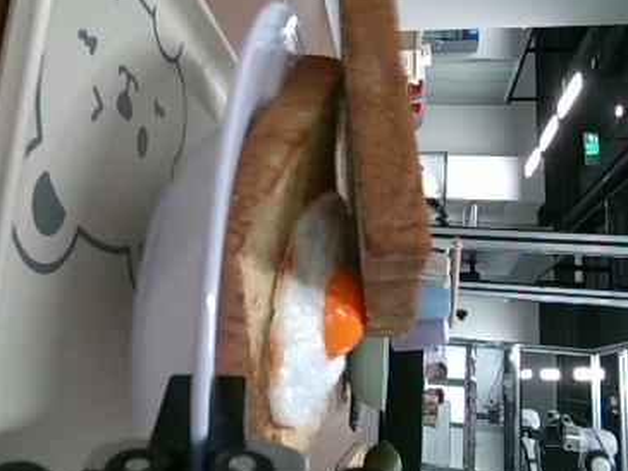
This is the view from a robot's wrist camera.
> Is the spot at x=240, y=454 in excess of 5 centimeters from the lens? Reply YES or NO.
YES
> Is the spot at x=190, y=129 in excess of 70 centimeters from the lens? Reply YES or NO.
NO
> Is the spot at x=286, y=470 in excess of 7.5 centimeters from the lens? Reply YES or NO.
YES
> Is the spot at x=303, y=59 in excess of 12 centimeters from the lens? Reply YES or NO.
YES
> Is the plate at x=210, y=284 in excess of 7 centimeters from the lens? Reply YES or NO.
YES
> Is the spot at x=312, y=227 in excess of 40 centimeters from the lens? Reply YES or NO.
NO
